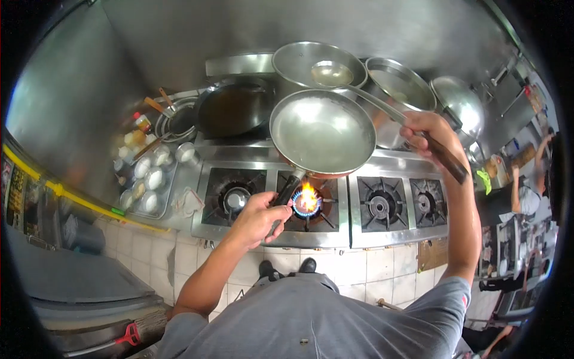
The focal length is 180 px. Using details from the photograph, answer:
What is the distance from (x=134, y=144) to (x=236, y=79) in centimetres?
66.7

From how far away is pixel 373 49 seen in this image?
28.32 inches

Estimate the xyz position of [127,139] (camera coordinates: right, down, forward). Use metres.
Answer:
(-0.859, -0.218, 0.725)

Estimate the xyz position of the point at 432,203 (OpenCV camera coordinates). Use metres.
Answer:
(0.973, 0.164, 0.896)

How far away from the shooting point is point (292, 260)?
1.407 metres

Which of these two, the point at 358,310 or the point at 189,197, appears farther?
the point at 189,197

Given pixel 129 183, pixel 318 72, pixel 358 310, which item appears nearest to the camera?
pixel 358 310

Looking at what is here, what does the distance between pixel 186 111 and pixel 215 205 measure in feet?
2.001

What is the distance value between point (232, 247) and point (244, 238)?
27 mm

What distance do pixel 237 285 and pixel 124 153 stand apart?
127.4cm

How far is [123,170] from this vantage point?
718mm

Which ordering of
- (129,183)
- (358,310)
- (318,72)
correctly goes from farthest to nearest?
(129,183) > (318,72) > (358,310)

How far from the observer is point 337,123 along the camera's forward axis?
495 mm

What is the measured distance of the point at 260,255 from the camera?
1.411 m

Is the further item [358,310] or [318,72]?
[318,72]

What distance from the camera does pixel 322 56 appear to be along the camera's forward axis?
1.936 feet

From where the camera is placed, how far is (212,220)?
0.820m

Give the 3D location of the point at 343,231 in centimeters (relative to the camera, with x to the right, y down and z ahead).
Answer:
(28.4, 25.0, 81.6)

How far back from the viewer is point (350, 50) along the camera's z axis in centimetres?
71.5

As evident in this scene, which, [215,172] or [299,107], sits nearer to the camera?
[299,107]

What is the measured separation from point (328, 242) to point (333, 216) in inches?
4.95

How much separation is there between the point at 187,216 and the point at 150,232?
119.2cm

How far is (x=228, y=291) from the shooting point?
1306 millimetres
